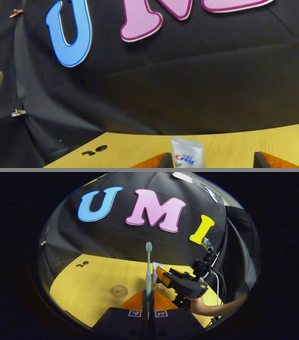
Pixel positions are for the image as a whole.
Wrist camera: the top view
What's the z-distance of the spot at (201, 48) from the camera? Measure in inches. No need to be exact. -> 13
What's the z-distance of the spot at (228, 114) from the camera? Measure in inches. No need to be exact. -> 14
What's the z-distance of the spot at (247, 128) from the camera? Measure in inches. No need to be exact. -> 14
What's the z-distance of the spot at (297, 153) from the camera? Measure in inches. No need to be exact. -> 8
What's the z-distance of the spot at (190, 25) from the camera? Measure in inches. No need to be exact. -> 13
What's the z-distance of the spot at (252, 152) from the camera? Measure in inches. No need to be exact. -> 11
